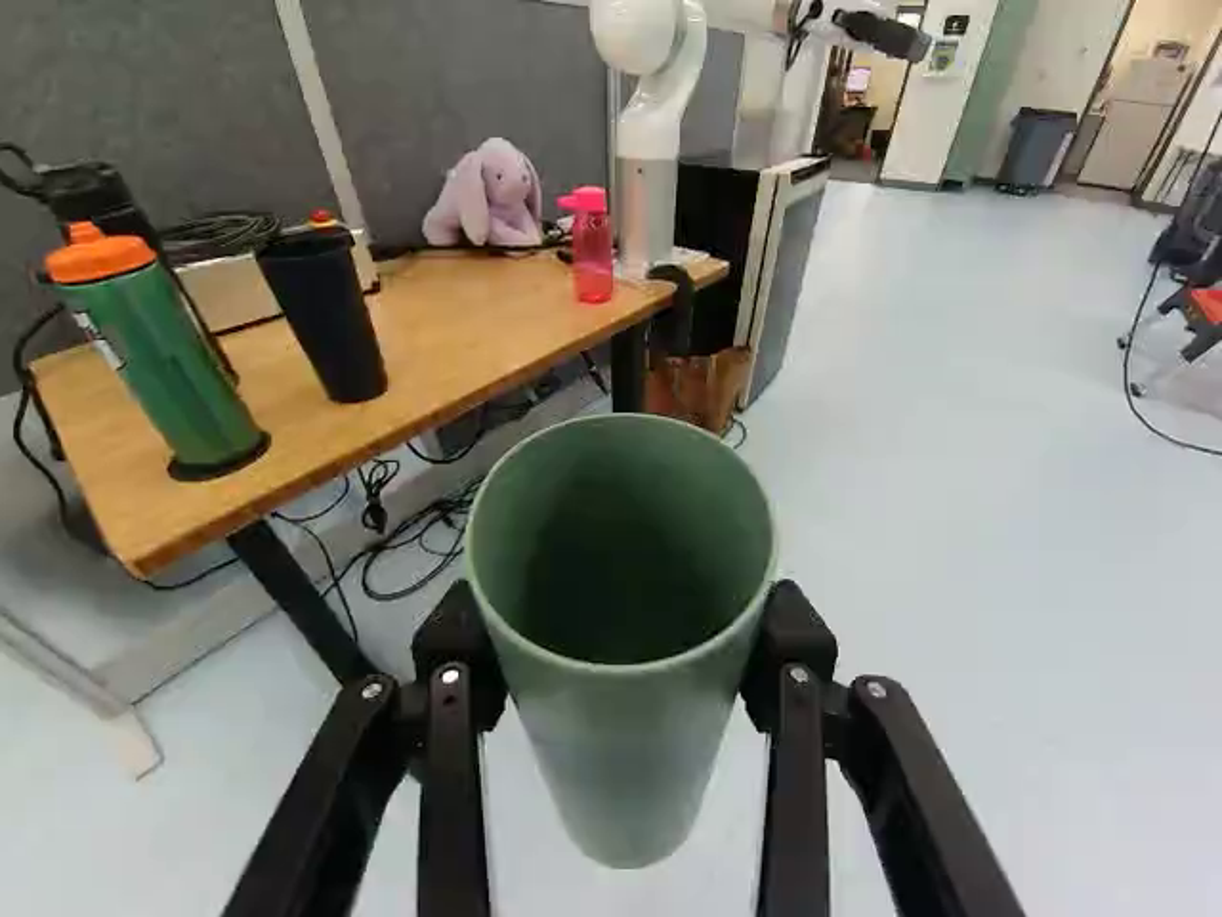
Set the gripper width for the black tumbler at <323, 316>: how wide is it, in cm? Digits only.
8.2
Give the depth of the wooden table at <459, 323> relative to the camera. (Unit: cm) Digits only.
72.6
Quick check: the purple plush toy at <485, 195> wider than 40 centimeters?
No.
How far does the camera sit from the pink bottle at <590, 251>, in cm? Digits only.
75.0
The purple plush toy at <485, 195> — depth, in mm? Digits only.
921
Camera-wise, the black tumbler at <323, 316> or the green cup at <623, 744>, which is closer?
green cup
